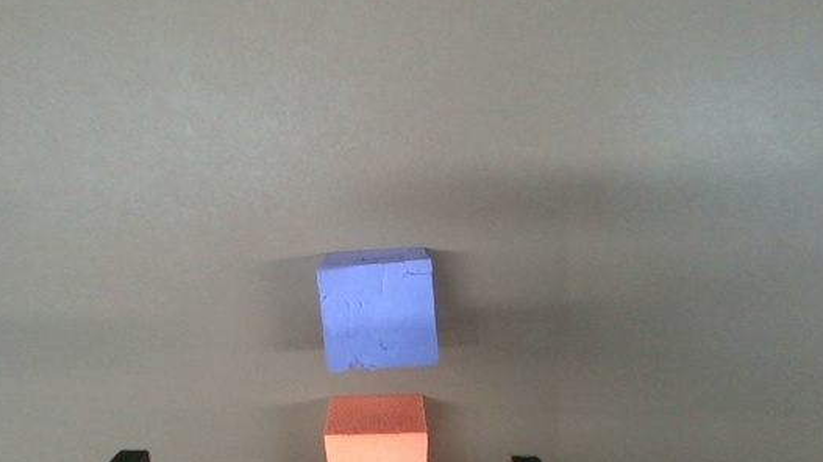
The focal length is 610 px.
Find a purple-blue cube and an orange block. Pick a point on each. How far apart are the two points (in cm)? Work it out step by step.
Purple-blue cube: pixel (375, 292), depth: about 32.6 cm
Orange block: pixel (375, 433), depth: about 34.6 cm
Gap across the image: about 8.1 cm
Depth gap = 34.6 - 32.6 = 2.0 cm
Straight-line distance = sqrt(gap across the image^2 + depth gap^2) = sqrt(8.1^2 + 2.0^2) = 8.3 cm
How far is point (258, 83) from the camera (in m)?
0.367
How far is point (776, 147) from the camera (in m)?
0.365
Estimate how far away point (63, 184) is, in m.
0.380
